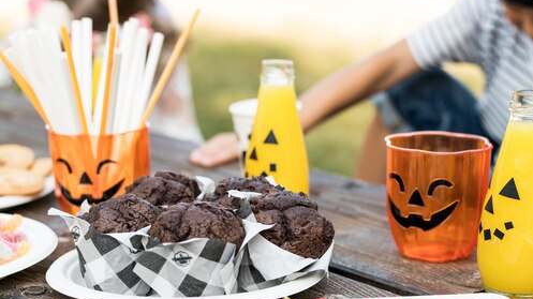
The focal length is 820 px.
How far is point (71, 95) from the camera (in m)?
1.262
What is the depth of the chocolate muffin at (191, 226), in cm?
93.5
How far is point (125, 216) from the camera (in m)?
0.970
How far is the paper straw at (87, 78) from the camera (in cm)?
127.6
